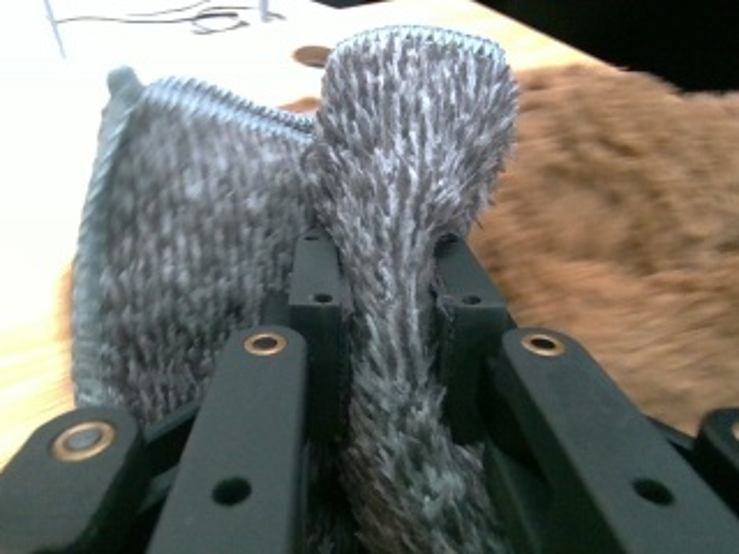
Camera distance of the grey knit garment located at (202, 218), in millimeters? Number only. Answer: 114
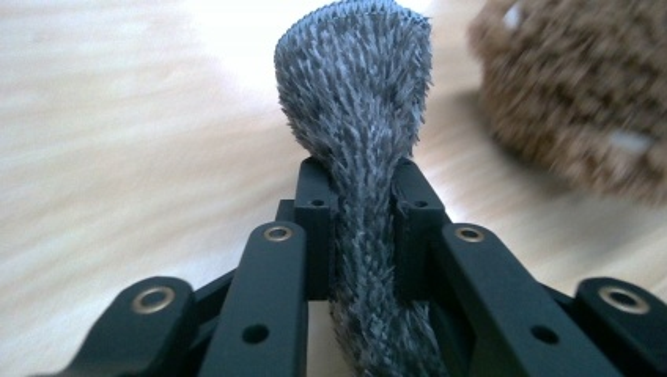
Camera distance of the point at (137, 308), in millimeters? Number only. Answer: 57
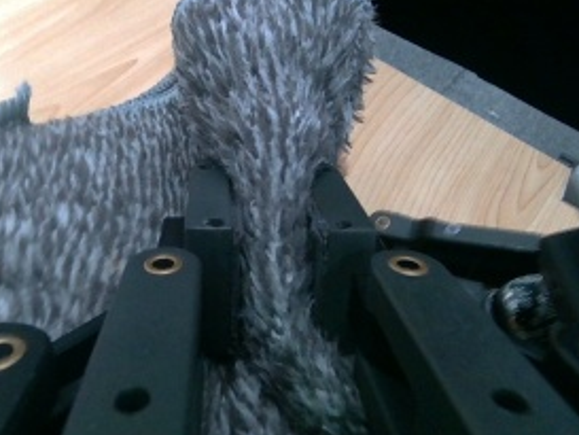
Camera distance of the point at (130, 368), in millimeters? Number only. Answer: 54
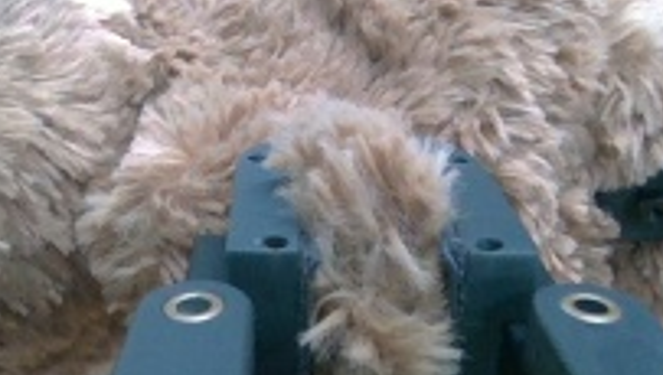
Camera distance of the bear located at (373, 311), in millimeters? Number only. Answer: 87
